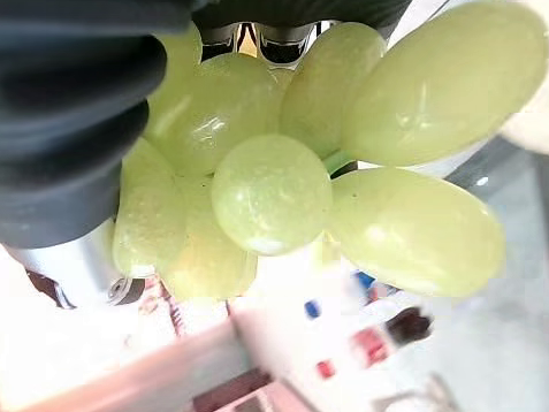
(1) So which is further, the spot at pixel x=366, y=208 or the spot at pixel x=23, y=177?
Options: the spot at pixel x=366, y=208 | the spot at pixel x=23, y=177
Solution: the spot at pixel x=366, y=208
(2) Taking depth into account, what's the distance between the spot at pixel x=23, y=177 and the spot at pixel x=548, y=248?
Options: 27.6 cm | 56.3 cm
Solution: 56.3 cm
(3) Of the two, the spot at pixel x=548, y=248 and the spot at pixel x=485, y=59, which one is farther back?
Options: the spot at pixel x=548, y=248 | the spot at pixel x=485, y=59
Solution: the spot at pixel x=548, y=248
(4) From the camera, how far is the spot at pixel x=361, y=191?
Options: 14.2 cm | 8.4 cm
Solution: 8.4 cm
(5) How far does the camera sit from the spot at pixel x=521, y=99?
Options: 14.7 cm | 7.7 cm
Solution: 7.7 cm
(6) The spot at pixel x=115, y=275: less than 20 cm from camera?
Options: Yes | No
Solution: Yes
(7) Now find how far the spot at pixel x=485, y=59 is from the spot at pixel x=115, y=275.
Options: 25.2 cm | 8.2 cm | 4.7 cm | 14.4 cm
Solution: 8.2 cm
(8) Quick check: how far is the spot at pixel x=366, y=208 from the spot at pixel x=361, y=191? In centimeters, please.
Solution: 0.4 cm
